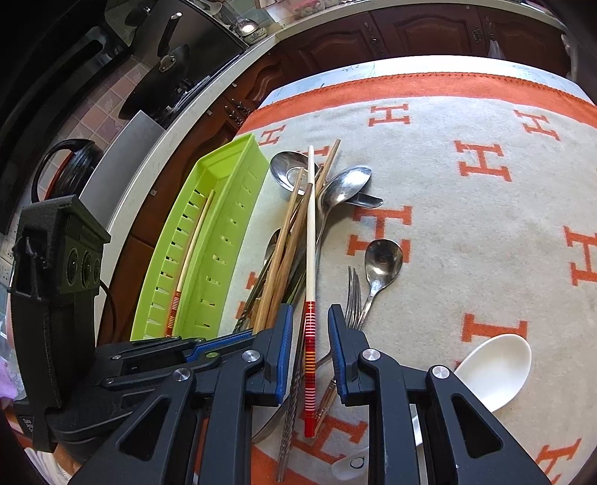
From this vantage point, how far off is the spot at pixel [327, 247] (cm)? It's 17.7 cm away.
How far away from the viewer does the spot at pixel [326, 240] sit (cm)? Roughly 18.0 cm from the viewpoint.
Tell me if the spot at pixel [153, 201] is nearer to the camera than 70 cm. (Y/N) Y.
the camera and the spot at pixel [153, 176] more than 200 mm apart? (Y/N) Y.
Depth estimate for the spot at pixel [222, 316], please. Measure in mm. Somewhere near 202 mm.
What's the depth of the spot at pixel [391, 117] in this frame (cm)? I'd say 20.3 cm.
